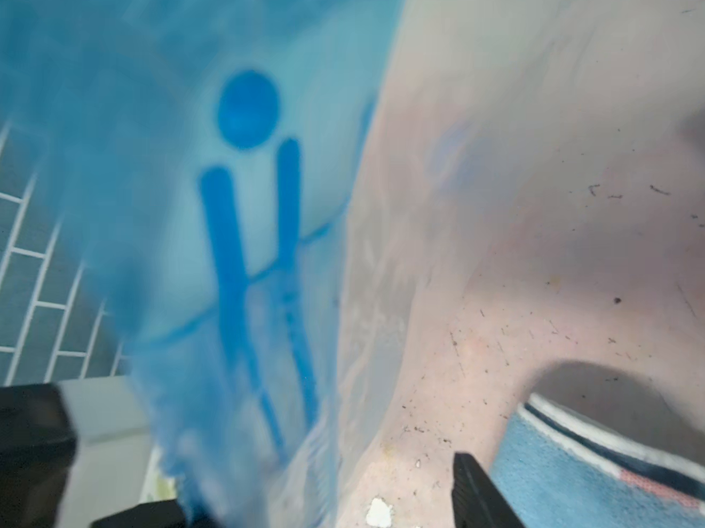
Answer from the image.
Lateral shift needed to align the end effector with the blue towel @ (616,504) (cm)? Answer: 10.8 centimeters to the right
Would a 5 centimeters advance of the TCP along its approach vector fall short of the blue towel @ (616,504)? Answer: no
